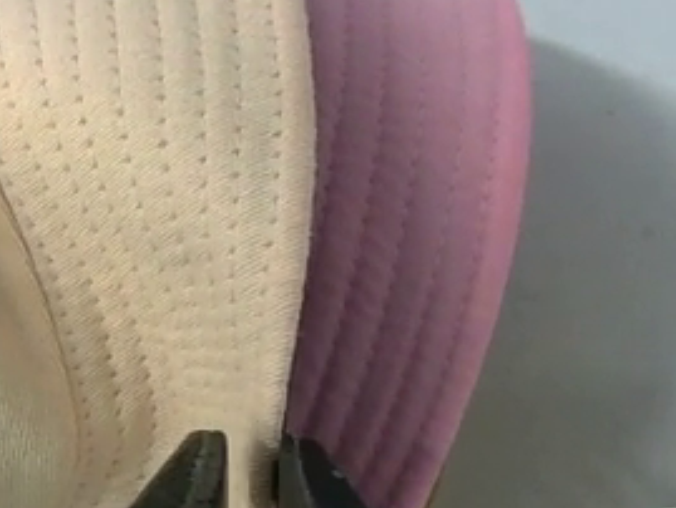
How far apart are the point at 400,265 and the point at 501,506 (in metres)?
0.125

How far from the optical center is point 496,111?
0.198 metres

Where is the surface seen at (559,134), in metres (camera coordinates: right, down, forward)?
(0.065, -0.035, 0.301)

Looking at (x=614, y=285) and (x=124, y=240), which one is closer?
(x=124, y=240)

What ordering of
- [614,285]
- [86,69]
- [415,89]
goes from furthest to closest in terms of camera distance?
[614,285] > [415,89] > [86,69]

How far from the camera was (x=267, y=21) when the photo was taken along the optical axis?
0.522 ft

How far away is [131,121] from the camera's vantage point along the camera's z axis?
0.160m

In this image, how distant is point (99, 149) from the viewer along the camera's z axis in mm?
162

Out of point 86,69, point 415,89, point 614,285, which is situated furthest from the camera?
point 614,285

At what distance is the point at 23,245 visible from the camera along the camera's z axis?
169 millimetres

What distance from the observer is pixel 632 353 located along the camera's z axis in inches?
10.76

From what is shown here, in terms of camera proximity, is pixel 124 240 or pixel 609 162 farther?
pixel 609 162

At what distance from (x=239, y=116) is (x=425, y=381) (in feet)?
0.207

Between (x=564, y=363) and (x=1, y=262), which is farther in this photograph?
(x=564, y=363)

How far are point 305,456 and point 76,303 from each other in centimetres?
6.0

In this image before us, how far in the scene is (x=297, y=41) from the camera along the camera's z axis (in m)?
0.156

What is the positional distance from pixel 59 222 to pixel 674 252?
17.3 centimetres

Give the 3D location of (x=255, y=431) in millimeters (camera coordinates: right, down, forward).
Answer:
(-13, 27, 150)

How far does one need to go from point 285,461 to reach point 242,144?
0.052 metres

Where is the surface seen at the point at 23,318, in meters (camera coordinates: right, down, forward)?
(-0.055, 0.011, 0.169)

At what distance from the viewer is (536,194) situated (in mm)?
301

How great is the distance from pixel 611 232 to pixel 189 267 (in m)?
0.159

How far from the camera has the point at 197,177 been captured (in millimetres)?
158
